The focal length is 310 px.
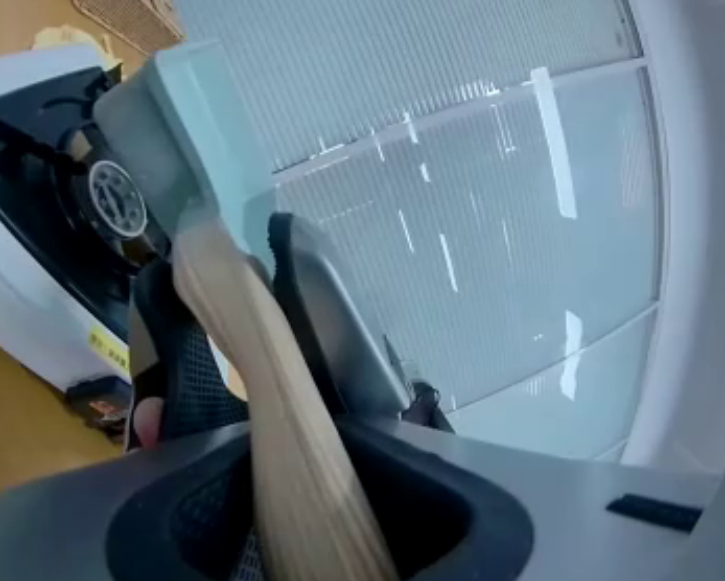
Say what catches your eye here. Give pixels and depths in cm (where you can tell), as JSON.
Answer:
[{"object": "handle", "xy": [301, 467], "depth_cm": 7.2}, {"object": "pan", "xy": [184, 120]}]

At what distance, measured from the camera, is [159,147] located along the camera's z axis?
99 mm

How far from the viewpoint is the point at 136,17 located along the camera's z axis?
1.062ft

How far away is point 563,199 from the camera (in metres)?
0.96

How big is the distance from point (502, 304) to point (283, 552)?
111.6 centimetres

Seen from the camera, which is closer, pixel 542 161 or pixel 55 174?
pixel 55 174

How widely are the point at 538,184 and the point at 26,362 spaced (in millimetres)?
1164

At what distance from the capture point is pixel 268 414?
0.255 feet

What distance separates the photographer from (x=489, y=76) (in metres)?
0.77

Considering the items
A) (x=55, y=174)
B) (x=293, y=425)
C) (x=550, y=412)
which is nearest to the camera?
(x=293, y=425)

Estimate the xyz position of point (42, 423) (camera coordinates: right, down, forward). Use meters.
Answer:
(-0.197, 0.092, 0.132)

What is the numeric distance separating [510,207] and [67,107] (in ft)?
3.43

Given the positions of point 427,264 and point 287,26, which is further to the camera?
point 427,264

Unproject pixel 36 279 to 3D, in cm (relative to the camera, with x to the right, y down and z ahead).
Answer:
(-15.5, -0.2, 10.3)

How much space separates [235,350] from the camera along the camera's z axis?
0.285 ft

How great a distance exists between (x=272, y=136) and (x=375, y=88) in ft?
0.98

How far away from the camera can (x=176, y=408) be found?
0.08 metres

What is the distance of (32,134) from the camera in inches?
3.97
